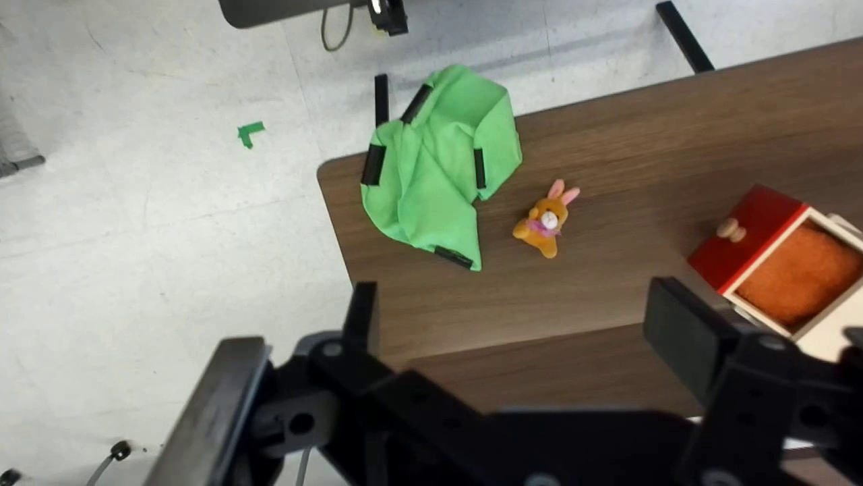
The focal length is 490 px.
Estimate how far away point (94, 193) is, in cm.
145.6
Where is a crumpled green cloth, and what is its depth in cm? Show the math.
Position in the image: (441, 169)
Opposite edges: (409, 245), (474, 73)
Apparent size = √((474 − 409)² + (245 − 73)²) = 184 px
Physical size ≈ 21.3 cm
Distance from the camera = focal length × physical size / apparent size = 490 × 21.3 / 184 = 56.7 cm
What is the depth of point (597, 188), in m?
0.575
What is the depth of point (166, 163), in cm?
140.3
